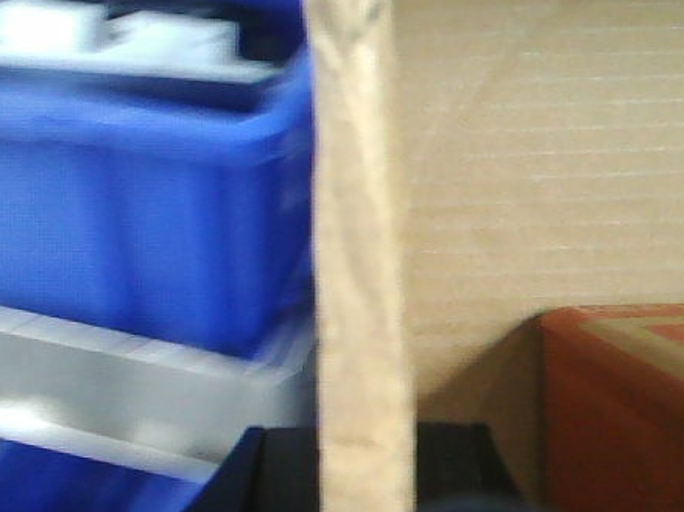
point column 83, row 350 distance from lens (cm):
48.0
viewer distance to point column 179, row 223 (cm):
40.0
z offset point column 84, row 265 from point column 209, row 209 (cm):
6.9
